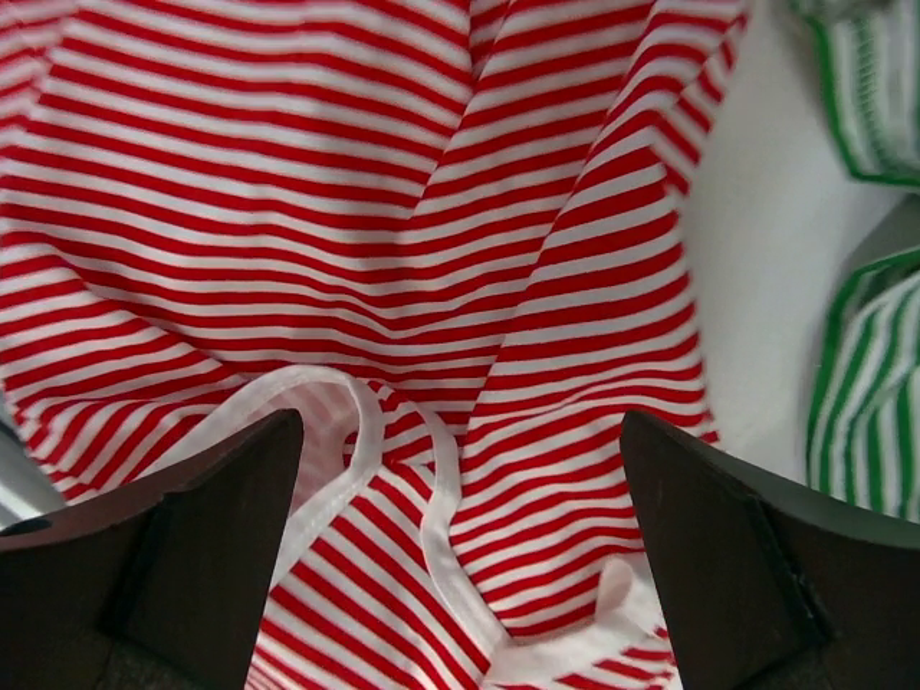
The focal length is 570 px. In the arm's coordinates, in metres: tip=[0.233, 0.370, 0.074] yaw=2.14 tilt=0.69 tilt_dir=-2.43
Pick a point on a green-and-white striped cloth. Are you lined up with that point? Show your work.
Green-and-white striped cloth: at (867, 39)
Spot straight below the gripper: (480, 373)
Error right in the image ≈ 0.115 m
Error up in the image ≈ 0.105 m
Image right, in the arm's axes = (cos(yaw), sin(yaw)) = (cos(2.14), sin(2.14)) = (-0.539, 0.842)
Image up, in the arm's axes = (-sin(yaw), cos(yaw)) = (-0.842, -0.539)
Move = error right · image right + error up · image up = 0.115 · (-0.539, 0.842) + 0.105 · (-0.842, -0.539) = (-0.150, 0.040) m
New position = tip + move = (0.233, 0.370) + (-0.150, 0.040) = (0.083, 0.410) m
Length of the move = √((-0.150)² + 0.040²) = 0.155 m
Lined up (within 0.02 m)? 0.155 ≥ 0.02, so no
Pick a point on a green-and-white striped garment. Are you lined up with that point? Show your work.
Green-and-white striped garment: at (864, 423)
Spot straight below the gripper: (480, 373)
Error right in the image ≈ 0.137 m
Error up in the image ≈ -0.016 m
Image right, in the arm's axes = (cos(yaw), sin(yaw)) = (cos(2.14), sin(2.14)) = (-0.539, 0.842)
Image up, in the arm's axes = (-sin(yaw), cos(yaw)) = (-0.842, -0.539)
Move = error right · image right + error up · image up = 0.137 · (-0.539, 0.842) + (-0.016) · (-0.842, -0.539) = (-0.060, 0.124) m
New position = tip + move = (0.233, 0.370) + (-0.060, 0.124) = (0.173, 0.494) m
Length of the move = √((-0.060)² + 0.124²) = 0.138 m
Lined up (within 0.02 m)? 0.138 ≥ 0.02, so no
